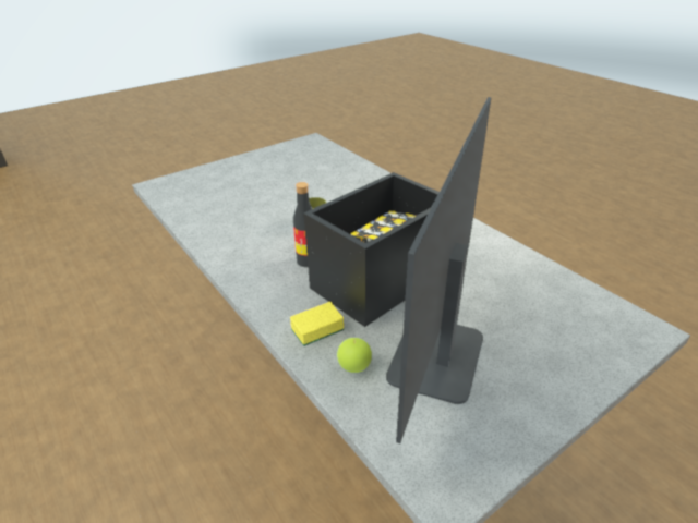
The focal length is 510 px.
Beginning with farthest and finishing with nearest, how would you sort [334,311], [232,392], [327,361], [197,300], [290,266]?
[197,300] > [232,392] > [290,266] > [334,311] > [327,361]

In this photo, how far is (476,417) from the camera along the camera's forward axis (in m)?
0.967

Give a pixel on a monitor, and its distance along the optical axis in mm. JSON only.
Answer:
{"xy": [441, 292], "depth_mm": 909}

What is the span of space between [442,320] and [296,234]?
489 millimetres

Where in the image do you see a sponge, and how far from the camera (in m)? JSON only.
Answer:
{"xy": [316, 324], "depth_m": 1.128}

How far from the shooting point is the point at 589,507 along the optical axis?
5.011 ft

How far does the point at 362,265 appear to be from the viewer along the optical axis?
1077mm

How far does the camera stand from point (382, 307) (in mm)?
1189

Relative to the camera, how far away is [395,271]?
1.162m

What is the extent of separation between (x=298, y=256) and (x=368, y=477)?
0.769 metres

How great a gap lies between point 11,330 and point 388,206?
1816 millimetres

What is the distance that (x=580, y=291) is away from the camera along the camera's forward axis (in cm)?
126.8

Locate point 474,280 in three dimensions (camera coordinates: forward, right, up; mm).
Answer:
(1309, 323, -49)

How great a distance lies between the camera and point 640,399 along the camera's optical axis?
184.7 centimetres

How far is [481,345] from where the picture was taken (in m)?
1.109

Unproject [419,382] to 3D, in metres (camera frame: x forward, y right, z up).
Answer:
(0.877, 0.121, -0.209)

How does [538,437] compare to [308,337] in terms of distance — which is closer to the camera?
[538,437]

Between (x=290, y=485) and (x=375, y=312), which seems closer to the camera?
(x=375, y=312)

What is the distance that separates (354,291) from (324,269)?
0.104 m
